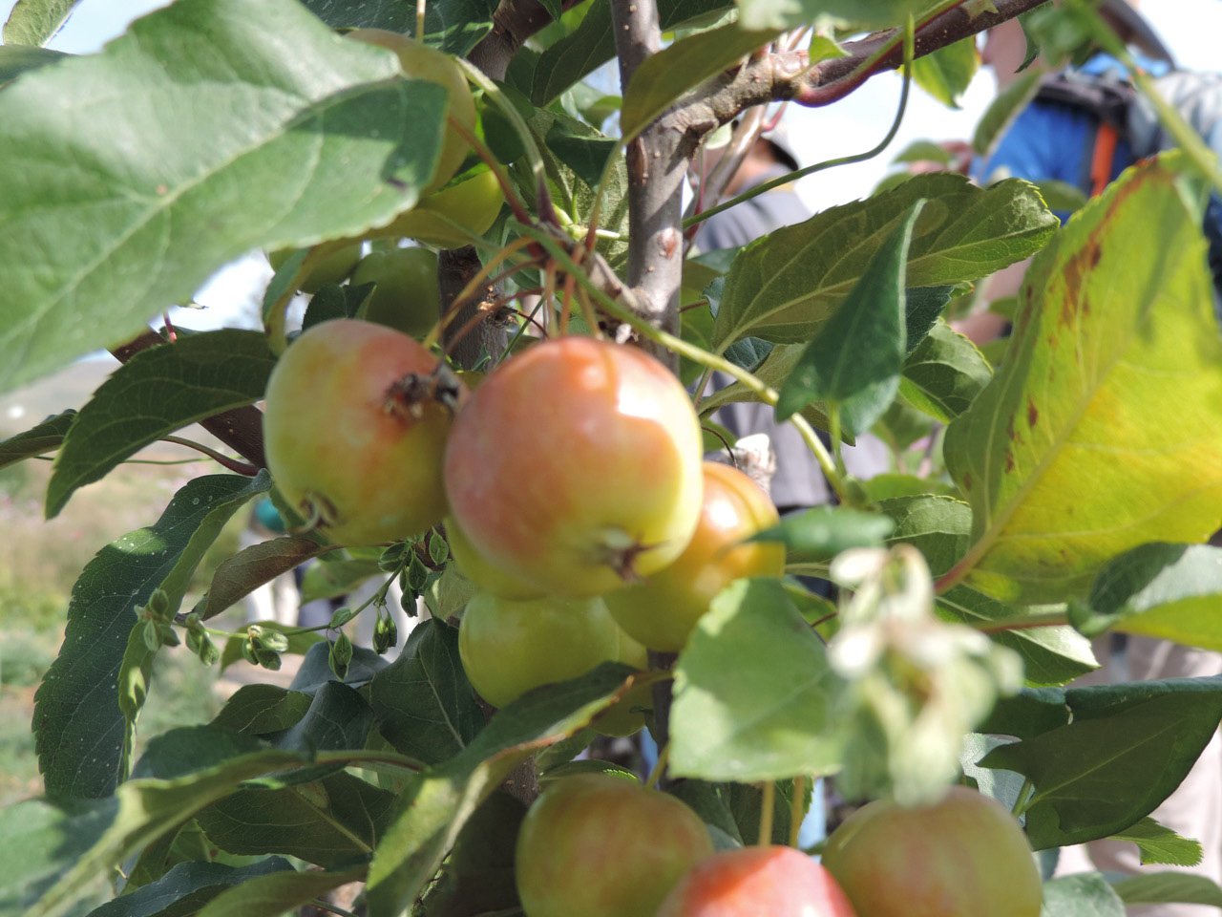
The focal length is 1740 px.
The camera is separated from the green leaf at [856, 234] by 32.7 cm.
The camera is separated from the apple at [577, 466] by 25.3 cm.
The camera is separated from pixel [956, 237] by 32.5 cm.
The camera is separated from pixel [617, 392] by 25.6 cm.
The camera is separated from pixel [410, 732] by 34.4 cm.
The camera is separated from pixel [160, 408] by 31.3 cm.
